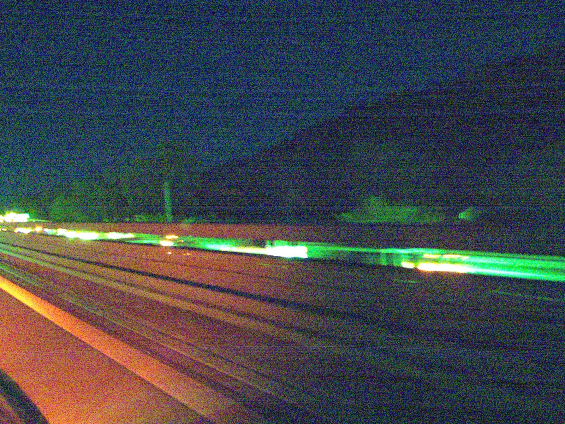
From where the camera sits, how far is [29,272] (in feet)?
33.1

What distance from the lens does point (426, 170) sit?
39548 millimetres

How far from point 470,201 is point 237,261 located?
208 feet

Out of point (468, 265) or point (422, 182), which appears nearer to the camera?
point (468, 265)

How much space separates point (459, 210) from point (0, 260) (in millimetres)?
73163

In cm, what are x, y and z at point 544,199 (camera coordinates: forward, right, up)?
(3532, 2655, 126)

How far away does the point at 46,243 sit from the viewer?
26.3 ft

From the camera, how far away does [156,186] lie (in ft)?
254

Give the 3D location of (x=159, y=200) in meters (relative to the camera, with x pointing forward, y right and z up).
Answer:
(79.42, -27.62, 2.41)

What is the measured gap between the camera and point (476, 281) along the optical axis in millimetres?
2090

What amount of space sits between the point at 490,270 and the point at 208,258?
1995 cm

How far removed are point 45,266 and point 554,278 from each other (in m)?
12.3

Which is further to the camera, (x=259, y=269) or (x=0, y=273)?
(x=259, y=269)

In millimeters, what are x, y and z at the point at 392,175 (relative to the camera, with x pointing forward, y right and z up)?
(40467, 12673, 4061)

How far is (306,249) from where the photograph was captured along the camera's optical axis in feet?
10.2

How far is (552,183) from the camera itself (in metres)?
33.5

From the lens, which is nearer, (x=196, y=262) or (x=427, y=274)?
(x=427, y=274)

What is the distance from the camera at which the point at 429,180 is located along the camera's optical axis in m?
39.9

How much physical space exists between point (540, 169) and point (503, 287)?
45.7 meters

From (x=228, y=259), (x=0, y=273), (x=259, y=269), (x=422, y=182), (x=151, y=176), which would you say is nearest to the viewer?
(x=0, y=273)

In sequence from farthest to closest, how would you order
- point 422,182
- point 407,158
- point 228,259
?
1. point 407,158
2. point 422,182
3. point 228,259

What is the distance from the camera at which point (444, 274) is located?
7.11 ft

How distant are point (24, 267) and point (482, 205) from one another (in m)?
77.1
